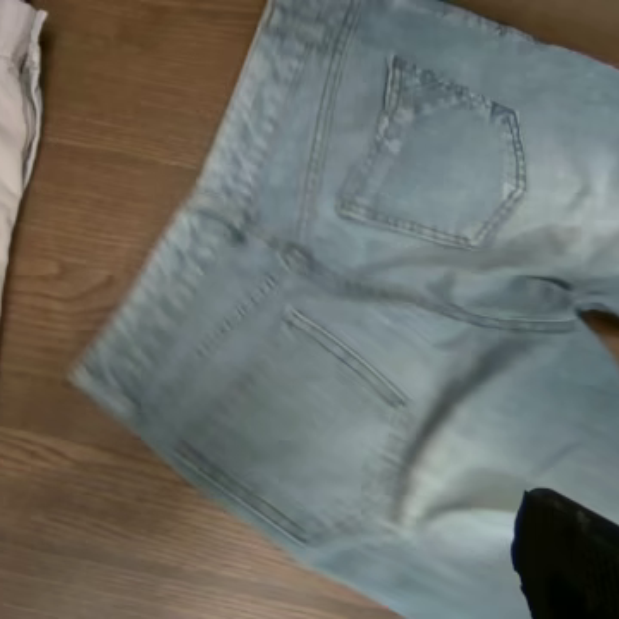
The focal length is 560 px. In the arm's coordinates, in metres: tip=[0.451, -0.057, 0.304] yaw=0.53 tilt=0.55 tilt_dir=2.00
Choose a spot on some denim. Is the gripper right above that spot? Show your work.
Denim: at (463, 189)
Where the gripper would land: (223, 395)
Offset right in the picture ≈ 0.175 m
Offset up in the picture ≈ 0.152 m
Picture right, in the arm's axes = (cos(yaw), sin(yaw)) = (cos(0.53), sin(0.53)) = (0.863, 0.506)
Picture up, in the arm's axes = (-sin(yaw), cos(yaw)) = (-0.506, 0.863)
Move = offset right × picture right + offset up × picture up = 0.175 × (0.863, 0.506) + 0.152 × (-0.506, 0.863) = (0.074, 0.220) m
New position = tip + move = (0.451, -0.057) + (0.074, 0.220) = (0.525, 0.163) m
Length of the move = √(0.074² + 0.220²) = 0.232 m
Lined up (within 0.02 m)? 0.232 ≥ 0.02, so no
